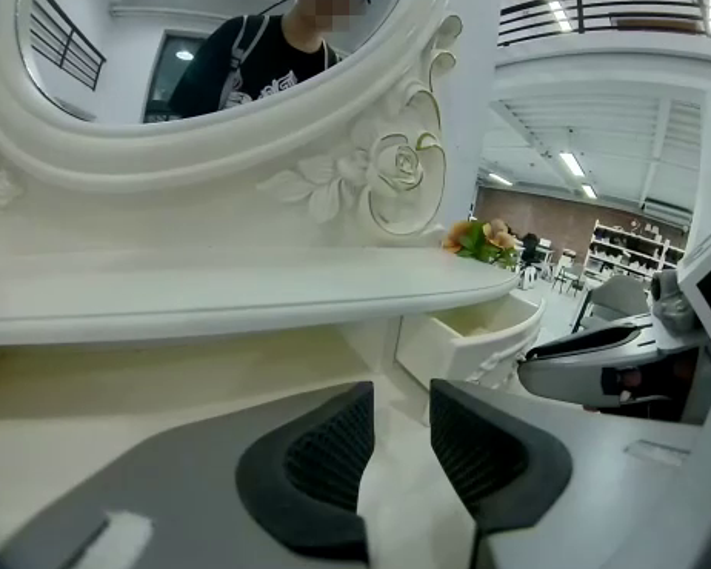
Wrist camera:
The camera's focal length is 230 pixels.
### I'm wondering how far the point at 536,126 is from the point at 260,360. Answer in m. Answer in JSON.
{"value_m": 4.241}

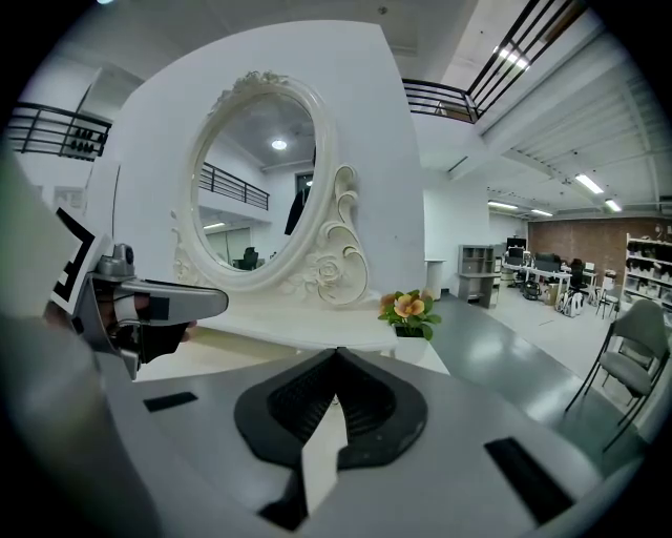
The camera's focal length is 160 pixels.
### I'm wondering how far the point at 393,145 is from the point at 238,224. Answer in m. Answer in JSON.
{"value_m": 5.277}

